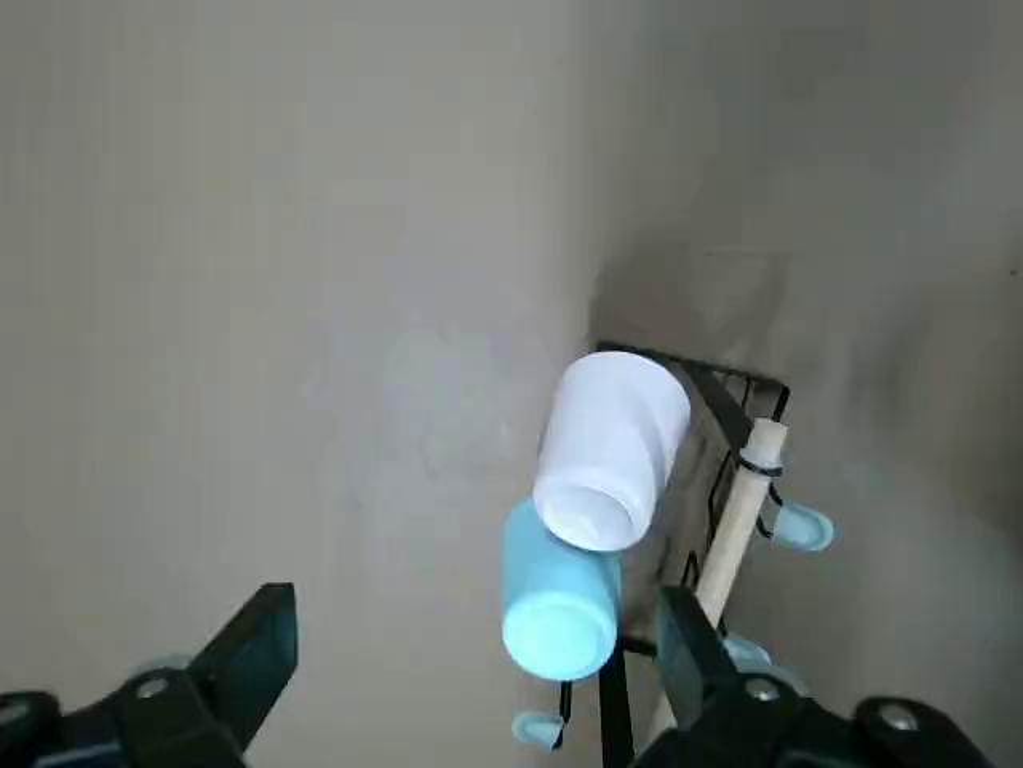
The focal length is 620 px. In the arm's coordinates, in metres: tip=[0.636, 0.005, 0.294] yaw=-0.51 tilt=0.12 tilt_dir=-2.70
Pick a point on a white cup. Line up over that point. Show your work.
White cup: pixel (619, 415)
Going straight down, the gripper lands at: (537, 373)
Gap right in the picture ≈ 0.046 m
Gap up in the picture ≈ 0.005 m, ignoring height (the point only appears below the landing spot because of the viewpoint)
Picture right, in the arm's axes = (cos(yaw), sin(yaw)) = (cos(-0.51), sin(-0.51)) = (0.873, -0.488)
Picture up, in the arm's axes = (-sin(yaw), cos(yaw)) = (0.488, 0.873)
Move = gap right × picture right + gap up × picture up = 0.046 × (0.873, -0.488) + 0.005 × (0.488, 0.873) = (0.043, -0.018) m
Target = tip + move = (0.636, 0.005) + (0.043, -0.018) = (0.679, -0.013) m
Length of the move = √(0.043² + (-0.018)²) = 0.047 m
Lined up before moving (within 0.02 m)? 0.047 ≥ 0.02, so no
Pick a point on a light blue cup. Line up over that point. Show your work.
Light blue cup: pixel (563, 591)
Going straight down, the gripper lands at: (537, 373)
Gap right in the picture ≈ 0.020 m
Gap up in the picture ≈ -0.075 m
Picture right, in the arm's axes = (cos(yaw), sin(yaw)) = (cos(-0.51), sin(-0.51)) = (0.873, -0.488)
Picture up, in the arm's axes = (-sin(yaw), cos(yaw)) = (0.488, 0.873)
Move = gap right × picture right + gap up × picture up = 0.020 × (0.873, -0.488) + (-0.075) × (0.488, 0.873) = (-0.019, -0.075) m
Target = tip + move = (0.636, 0.005) + (-0.019, -0.075) = (0.617, -0.070) m
Length of the move = √((-0.019)² + (-0.075)²) = 0.077 m
Lined up before moving (within 0.02 m)? 0.077 ≥ 0.02, so no
